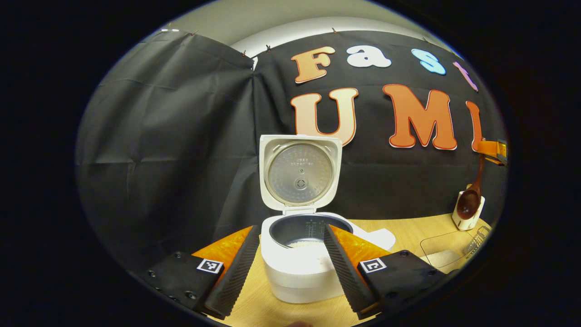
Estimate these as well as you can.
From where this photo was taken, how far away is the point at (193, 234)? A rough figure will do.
Around 50 cm
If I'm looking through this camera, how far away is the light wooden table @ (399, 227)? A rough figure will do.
Around 46 cm
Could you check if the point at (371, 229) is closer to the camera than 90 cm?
Yes
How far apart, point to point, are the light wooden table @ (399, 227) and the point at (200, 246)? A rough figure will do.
Around 95 cm
